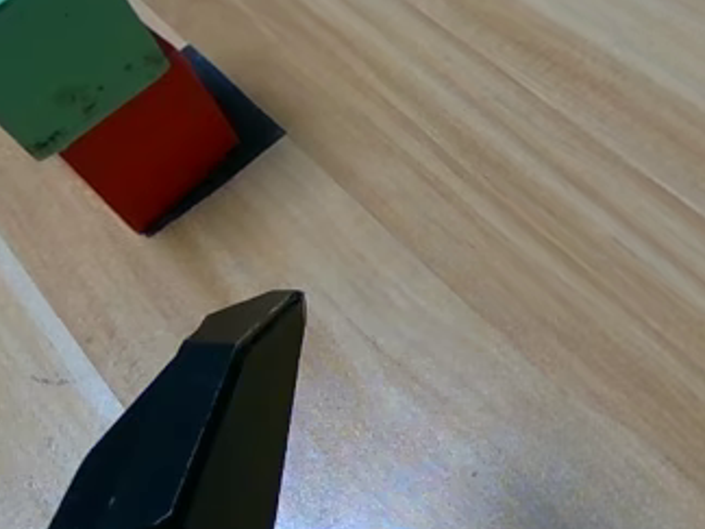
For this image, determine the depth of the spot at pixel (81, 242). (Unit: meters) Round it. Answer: 0.26 m
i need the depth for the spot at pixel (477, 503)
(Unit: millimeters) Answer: 192 mm
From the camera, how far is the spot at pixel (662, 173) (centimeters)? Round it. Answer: 22 cm
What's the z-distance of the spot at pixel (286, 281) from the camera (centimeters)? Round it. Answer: 24 cm
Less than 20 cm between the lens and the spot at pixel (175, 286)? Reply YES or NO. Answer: NO
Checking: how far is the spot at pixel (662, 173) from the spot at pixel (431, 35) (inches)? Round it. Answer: 3 in
